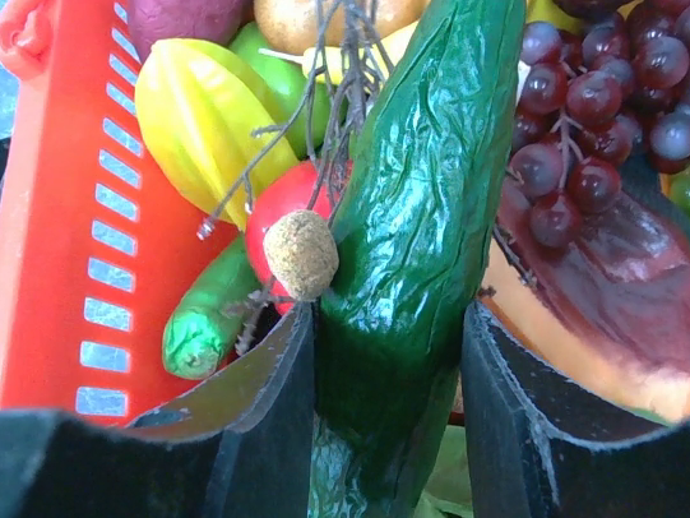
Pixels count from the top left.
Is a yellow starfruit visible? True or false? True
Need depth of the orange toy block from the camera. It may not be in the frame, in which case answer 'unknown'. unknown
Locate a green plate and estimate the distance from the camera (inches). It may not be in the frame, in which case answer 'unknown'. unknown
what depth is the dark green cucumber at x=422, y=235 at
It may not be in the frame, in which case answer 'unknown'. Roughly 4.8 in
